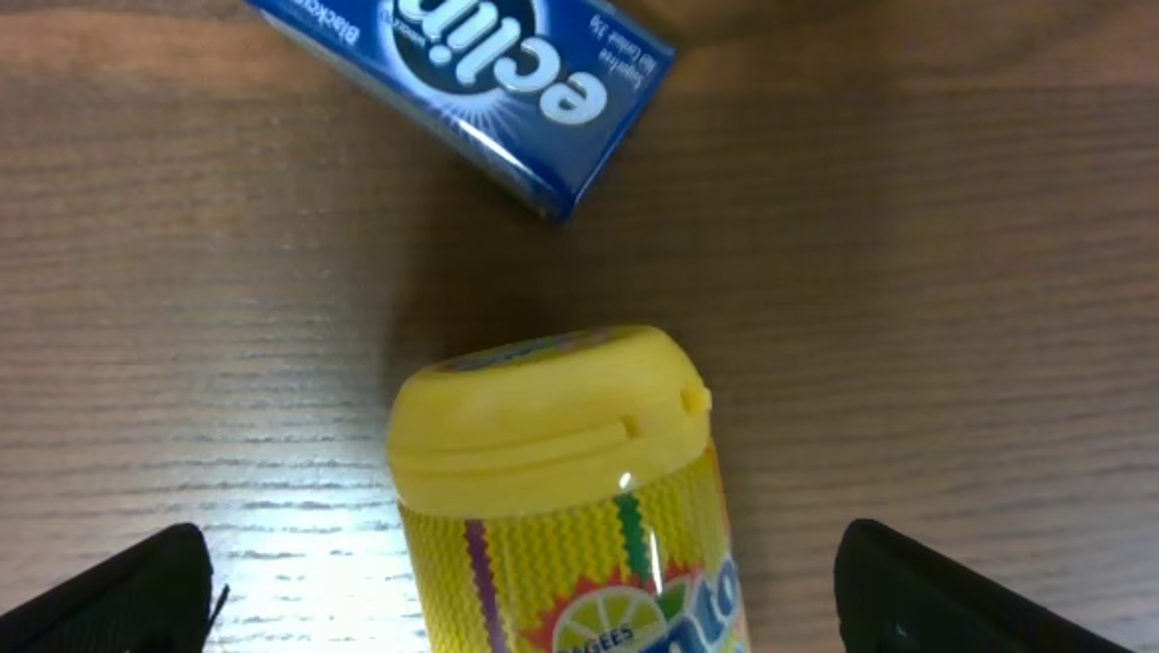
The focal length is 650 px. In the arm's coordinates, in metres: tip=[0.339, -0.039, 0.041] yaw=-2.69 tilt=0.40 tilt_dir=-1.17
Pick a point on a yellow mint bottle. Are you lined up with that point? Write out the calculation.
Yellow mint bottle: pixel (561, 522)
Going straight down, the gripper lands at: (513, 576)
Gap right in the picture ≈ 0.007 m
Gap up in the picture ≈ 0.009 m
Picture right, in the arm's axes = (cos(yaw), sin(yaw)) = (cos(-2.69), sin(-2.69)) = (-0.900, -0.436)
Picture up, in the arm's axes = (-sin(yaw), cos(yaw)) = (0.436, -0.900)
Move = gap right * picture right + gap up * picture up = 0.007 * (-0.900, -0.436) + 0.009 * (0.436, -0.900) = (-0.002, -0.011) m
Goal = tip + move = (0.339, -0.039) + (-0.002, -0.011) = (0.337, -0.050) m
Distance to move = sqrt((-0.002)^2 + (-0.011)^2) = 0.011 m
Lined up (within 0.02 m)? 0.011 < 0.02, so yes
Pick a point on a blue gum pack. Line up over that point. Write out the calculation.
Blue gum pack: pixel (463, 52)
Going straight down, the gripper lands at: (513, 576)
Gap right in the picture ≈ -0.010 m
Gap up in the picture ≈ 0.087 m
Picture right, in the arm's axes = (cos(yaw), sin(yaw)) = (cos(-2.69), sin(-2.69)) = (-0.900, -0.436)
Picture up, in the arm's axes = (-sin(yaw), cos(yaw)) = (0.436, -0.900)
Move = gap right * picture right + gap up * picture up = -0.010 * (-0.900, -0.436) + 0.087 * (0.436, -0.900) = (0.047, -0.074) m
Goal = tip + move = (0.339, -0.039) + (0.047, -0.074) = (0.386, -0.113) m
Distance to move = sqrt(0.047^2 + (-0.074)^2) = 0.088 m
Lined up already (within 0.02 m)? 0.088 >= 0.02, so no
